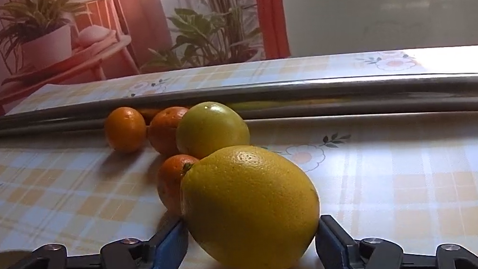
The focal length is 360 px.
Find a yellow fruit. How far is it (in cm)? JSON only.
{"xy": [248, 205], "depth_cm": 12.4}
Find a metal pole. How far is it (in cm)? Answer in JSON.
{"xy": [423, 91], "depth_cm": 23.1}
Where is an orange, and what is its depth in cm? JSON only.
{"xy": [124, 125], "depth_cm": 27.7}
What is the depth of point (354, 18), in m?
1.23
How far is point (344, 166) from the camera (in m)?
0.22
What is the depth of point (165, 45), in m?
0.97
